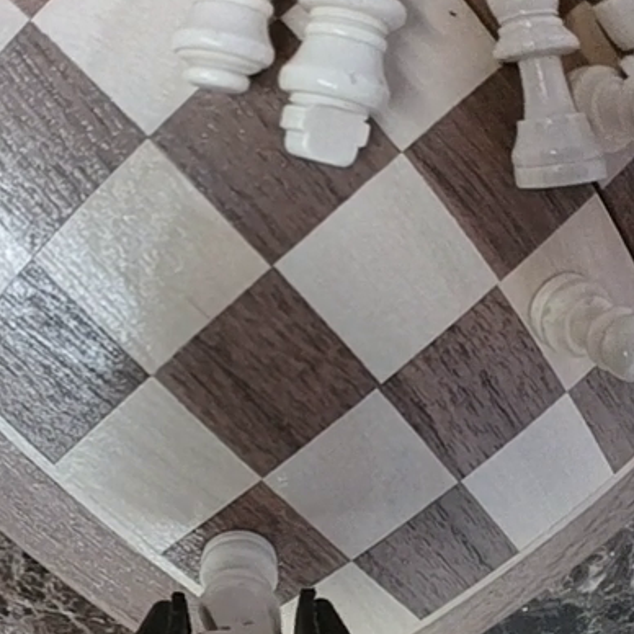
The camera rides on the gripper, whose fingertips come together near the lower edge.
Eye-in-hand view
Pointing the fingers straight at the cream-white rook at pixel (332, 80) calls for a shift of 1cm right and 9cm up.
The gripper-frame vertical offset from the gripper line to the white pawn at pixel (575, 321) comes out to 5cm up.
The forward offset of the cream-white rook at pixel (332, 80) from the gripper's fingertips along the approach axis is 2cm.
